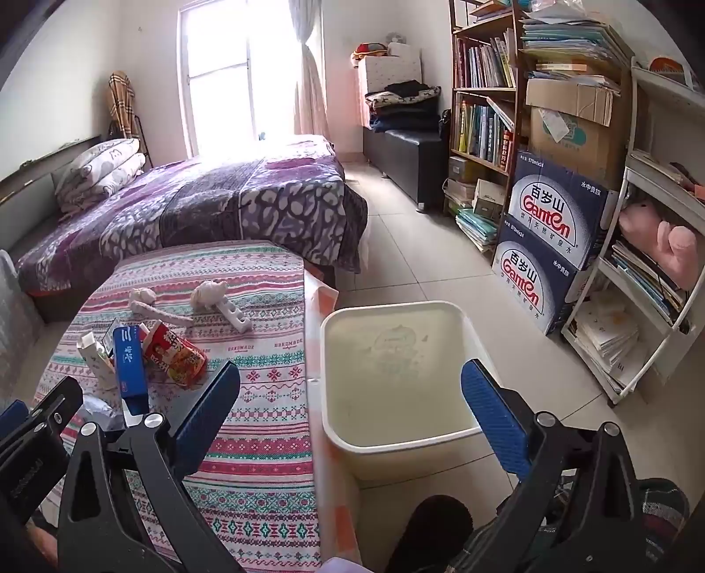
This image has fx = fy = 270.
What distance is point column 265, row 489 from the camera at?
The depth is 0.20 m.
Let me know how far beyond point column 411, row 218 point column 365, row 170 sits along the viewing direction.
Just about 0.79 m.
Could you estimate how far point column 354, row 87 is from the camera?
Maybe 2.03 m.
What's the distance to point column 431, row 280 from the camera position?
The depth is 0.90 m.
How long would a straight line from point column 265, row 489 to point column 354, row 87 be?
~2.76 m
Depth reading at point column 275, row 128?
Depth: 2.28 m.
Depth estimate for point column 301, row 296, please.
Maybe 0.43 m.
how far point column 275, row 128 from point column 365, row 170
Somewhere around 1.07 m.
